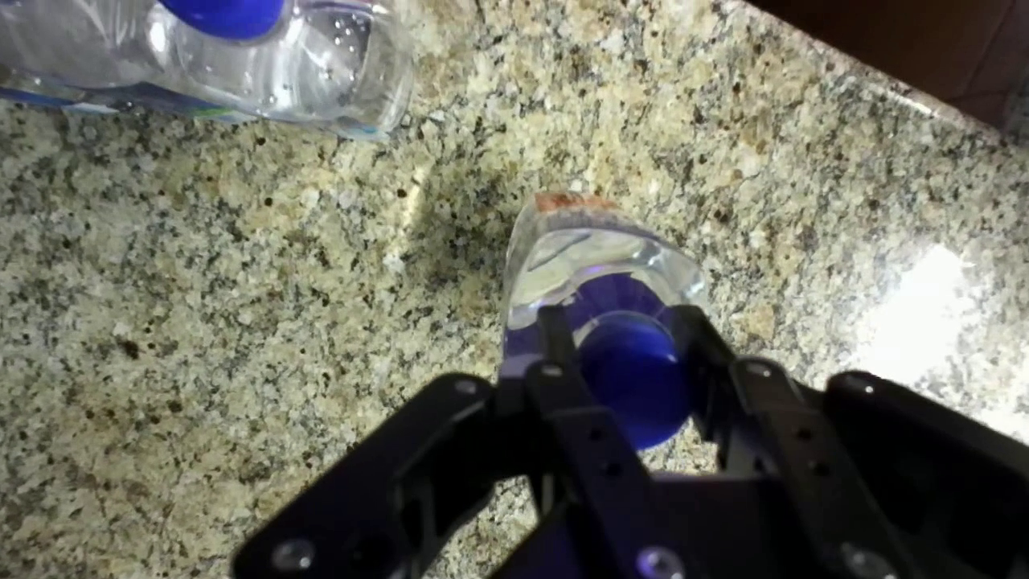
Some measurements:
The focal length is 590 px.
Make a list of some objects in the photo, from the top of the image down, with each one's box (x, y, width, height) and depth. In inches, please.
- clear plastic water bottle: [146, 0, 266, 137], 8.0 in
- clear plastic water bottle: [0, 0, 156, 88], 7.3 in
- clear plastic water bottle: [503, 194, 203, 255], 7.2 in

